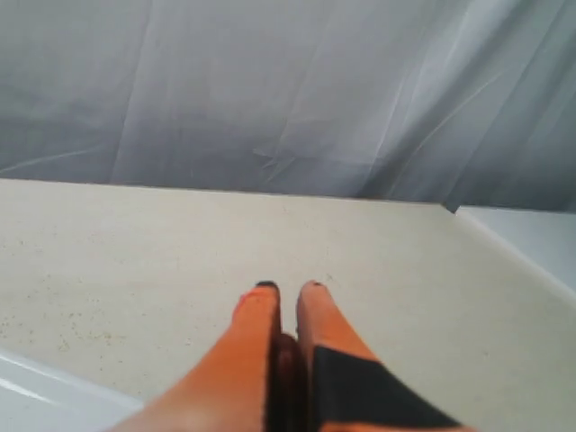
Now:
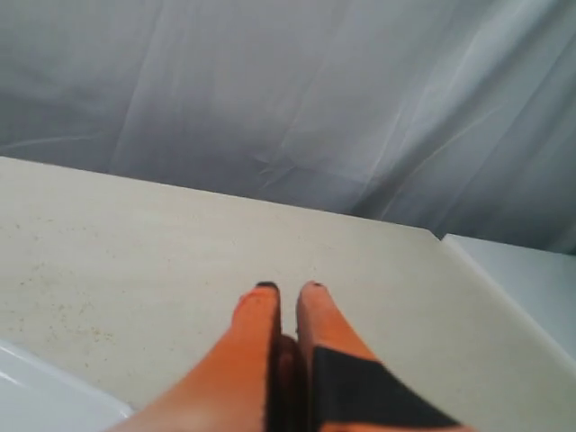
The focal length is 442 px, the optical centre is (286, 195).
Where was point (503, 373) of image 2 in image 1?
[530, 338]
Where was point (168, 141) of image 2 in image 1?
[166, 146]
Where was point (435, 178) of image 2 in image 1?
[441, 152]
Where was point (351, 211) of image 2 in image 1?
[358, 194]
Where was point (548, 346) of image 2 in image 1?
out of view
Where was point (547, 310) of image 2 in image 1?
[571, 272]
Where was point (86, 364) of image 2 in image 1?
[100, 368]
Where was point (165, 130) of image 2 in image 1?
[161, 135]
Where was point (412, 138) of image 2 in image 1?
[412, 113]
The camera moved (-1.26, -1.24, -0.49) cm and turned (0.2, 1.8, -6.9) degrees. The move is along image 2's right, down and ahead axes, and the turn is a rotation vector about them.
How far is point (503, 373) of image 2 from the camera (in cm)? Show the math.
Match in image 1: (530, 338)
Lens distortion: small
Corrected for the turn = (530, 338) rotated by (-0.2, -1.8, 6.9) degrees = (494, 364)
Shift in x = 494 - 503 = -9 px, too small to triangulate
Depth by eye ≈ 55.9 cm
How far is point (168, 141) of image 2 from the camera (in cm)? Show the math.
Match in image 1: (166, 146)
Lens distortion: small
Corrected for the turn = (166, 146) rotated by (-0.2, -1.8, 6.9) degrees = (158, 132)
Shift in x = 158 - 168 = -10 px
Pixels from centre = 158 - 286 = -128 px
Depth = (focal length · move right - pixels from centre · move ahead) / shift = (442 · (-1.26) - (-128) · (-0.49)) / (-10) = (-556.92 - 62.72) / (-10) = -619.64 / (-10) = 62.0 cm
